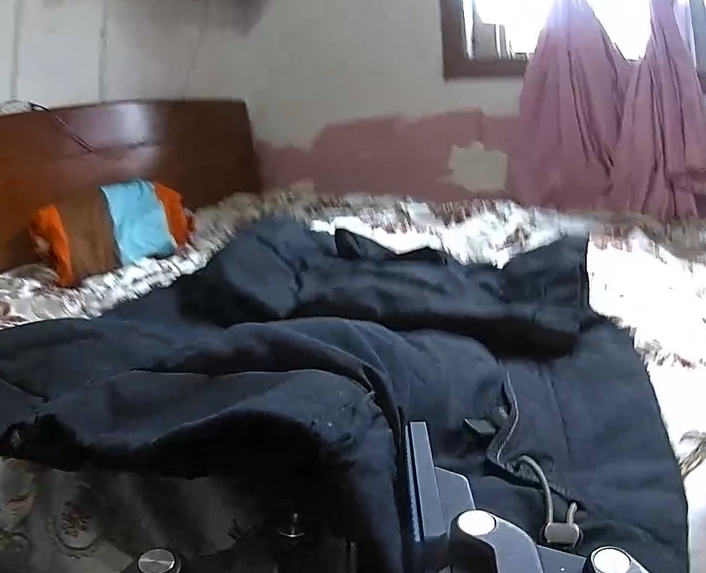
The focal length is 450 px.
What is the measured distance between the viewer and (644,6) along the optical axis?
100.0 centimetres

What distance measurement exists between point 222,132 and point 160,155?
346 mm

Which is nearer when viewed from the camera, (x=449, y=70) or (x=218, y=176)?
(x=449, y=70)

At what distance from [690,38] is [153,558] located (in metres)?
1.611

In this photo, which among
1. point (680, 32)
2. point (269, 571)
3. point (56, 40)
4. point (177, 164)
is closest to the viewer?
point (269, 571)

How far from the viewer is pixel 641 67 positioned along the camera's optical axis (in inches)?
40.28

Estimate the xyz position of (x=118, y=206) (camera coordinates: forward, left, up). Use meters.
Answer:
(1.181, 0.692, 0.248)

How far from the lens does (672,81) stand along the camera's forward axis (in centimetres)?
96.0

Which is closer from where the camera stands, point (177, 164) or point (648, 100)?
point (648, 100)

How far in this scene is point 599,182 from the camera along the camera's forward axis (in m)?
1.179

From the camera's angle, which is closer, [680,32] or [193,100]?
[680,32]

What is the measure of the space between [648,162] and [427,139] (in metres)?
0.768

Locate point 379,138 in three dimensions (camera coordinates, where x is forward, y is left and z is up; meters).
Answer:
(1.630, -0.094, 0.564)

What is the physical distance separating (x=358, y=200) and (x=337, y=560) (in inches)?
56.18

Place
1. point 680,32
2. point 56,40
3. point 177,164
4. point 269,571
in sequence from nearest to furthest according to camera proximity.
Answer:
point 269,571 < point 680,32 < point 56,40 < point 177,164

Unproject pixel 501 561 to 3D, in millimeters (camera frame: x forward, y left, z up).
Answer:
(60, -24, -45)

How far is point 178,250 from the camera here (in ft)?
4.154

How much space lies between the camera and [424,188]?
1575mm

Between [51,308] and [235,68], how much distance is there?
58.36 inches

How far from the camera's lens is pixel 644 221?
1.040 metres

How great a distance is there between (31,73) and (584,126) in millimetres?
1773

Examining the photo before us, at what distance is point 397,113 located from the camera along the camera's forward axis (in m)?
1.567

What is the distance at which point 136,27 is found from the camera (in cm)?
136.6
